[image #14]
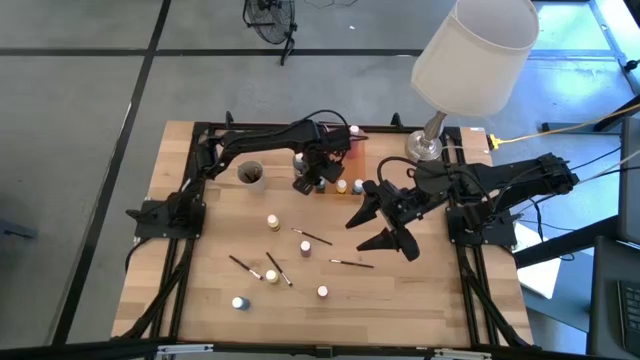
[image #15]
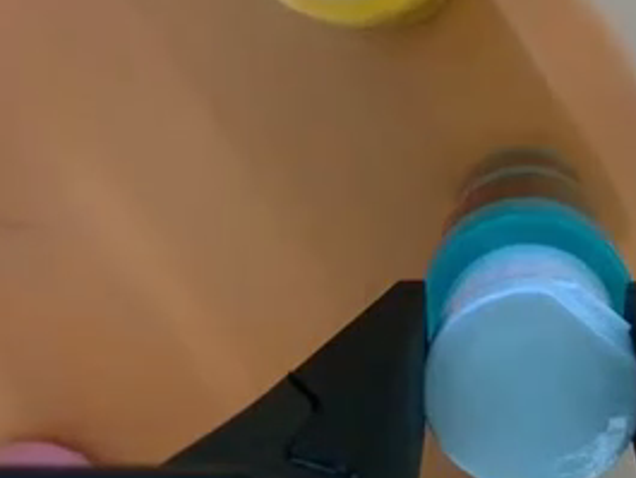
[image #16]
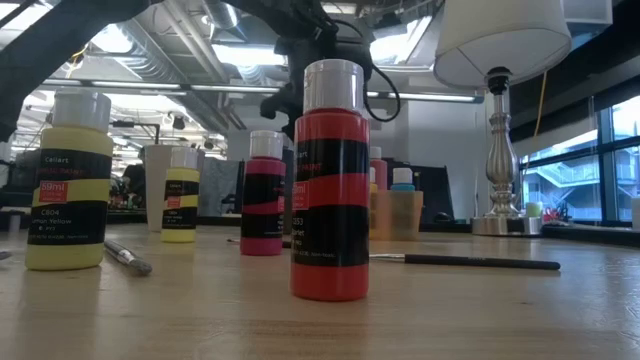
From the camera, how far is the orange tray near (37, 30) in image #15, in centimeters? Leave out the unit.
21.1

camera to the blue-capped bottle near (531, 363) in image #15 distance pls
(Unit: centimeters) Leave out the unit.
9.0

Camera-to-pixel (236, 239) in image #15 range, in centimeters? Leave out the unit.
21.3

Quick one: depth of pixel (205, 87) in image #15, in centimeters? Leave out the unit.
20.6

